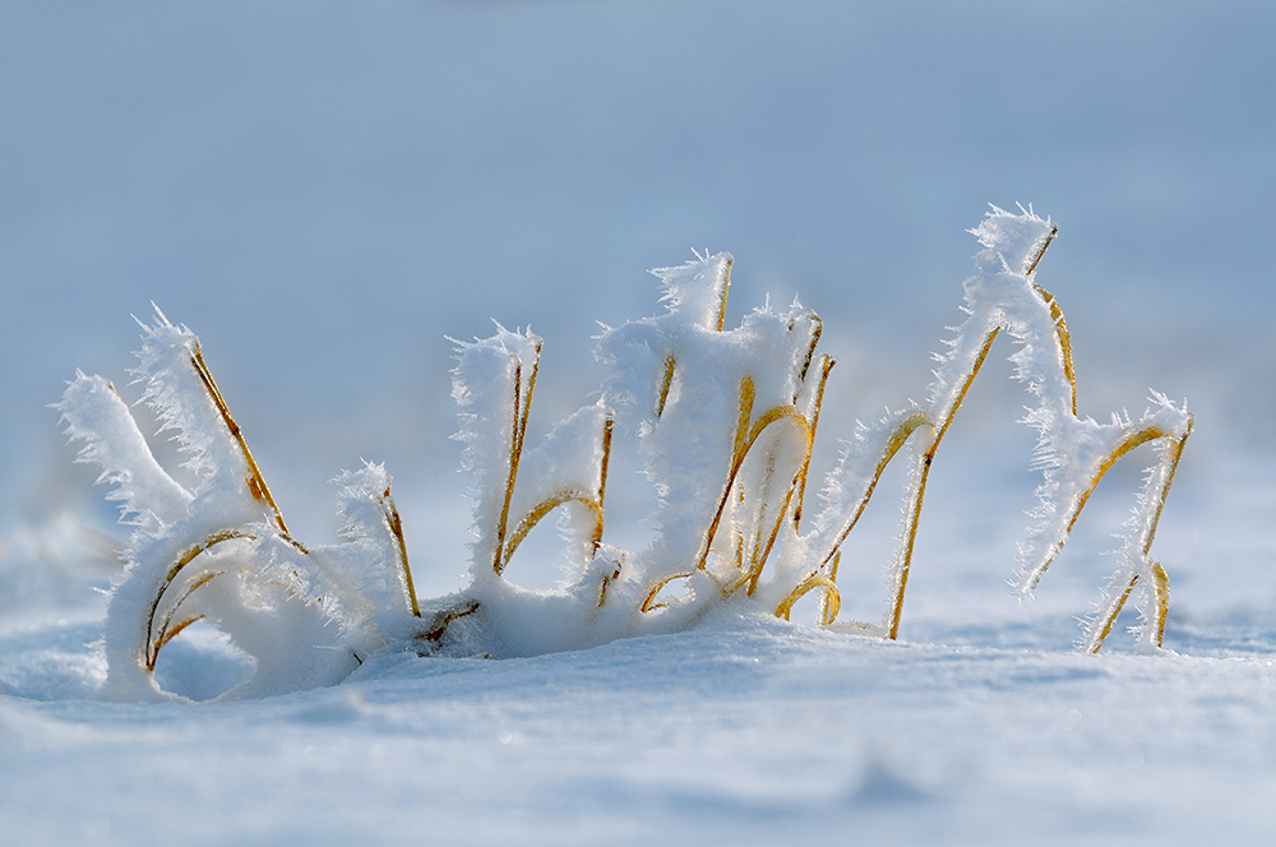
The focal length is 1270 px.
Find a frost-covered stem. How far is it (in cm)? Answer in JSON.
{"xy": [920, 493], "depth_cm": 19.4}
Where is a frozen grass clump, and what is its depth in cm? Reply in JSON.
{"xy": [693, 467], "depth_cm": 18.0}
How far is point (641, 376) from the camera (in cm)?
17.8
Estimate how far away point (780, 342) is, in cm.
18.1
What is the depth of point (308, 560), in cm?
17.8
